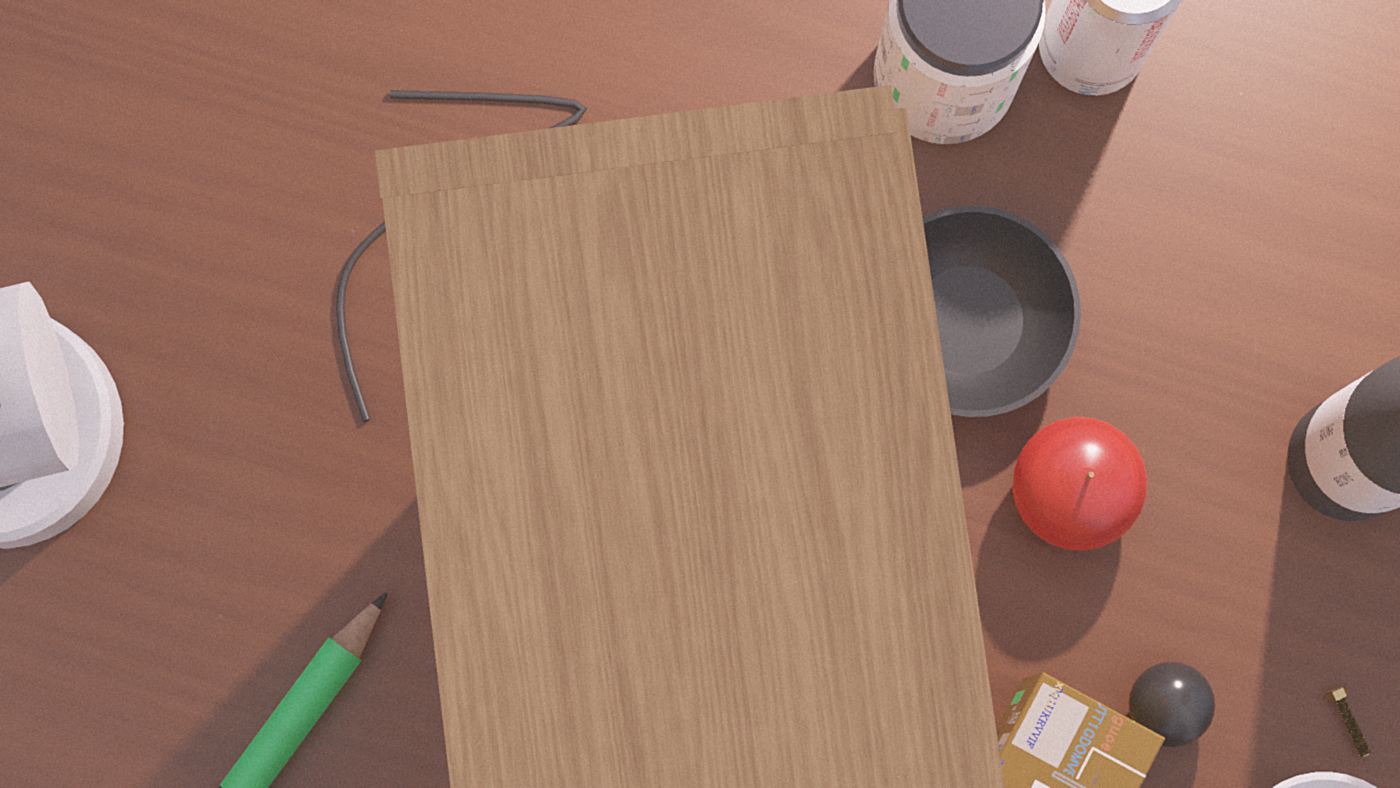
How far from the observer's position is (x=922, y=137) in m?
1.318

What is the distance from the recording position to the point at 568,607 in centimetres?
77.0

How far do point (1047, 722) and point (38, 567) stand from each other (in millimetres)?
483

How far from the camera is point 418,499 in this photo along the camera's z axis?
0.775 meters

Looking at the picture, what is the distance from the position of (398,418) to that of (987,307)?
0.289m

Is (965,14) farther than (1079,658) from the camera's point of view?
No

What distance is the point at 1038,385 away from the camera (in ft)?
4.210

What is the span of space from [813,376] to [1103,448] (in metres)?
0.498

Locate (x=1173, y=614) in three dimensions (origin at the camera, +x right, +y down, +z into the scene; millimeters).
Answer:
(226, 105, 1296)

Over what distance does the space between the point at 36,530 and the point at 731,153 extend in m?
0.593

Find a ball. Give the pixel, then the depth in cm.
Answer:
(1173, 702), 125.1 cm

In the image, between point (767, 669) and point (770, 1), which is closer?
point (767, 669)

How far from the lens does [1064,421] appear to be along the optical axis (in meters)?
1.269

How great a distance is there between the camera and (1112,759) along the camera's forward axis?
3.962 feet

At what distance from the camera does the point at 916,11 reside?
119.9 centimetres

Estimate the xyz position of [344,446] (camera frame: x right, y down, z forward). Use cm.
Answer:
(-17.1, 2.5, 130.8)

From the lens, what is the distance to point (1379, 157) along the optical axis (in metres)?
1.328
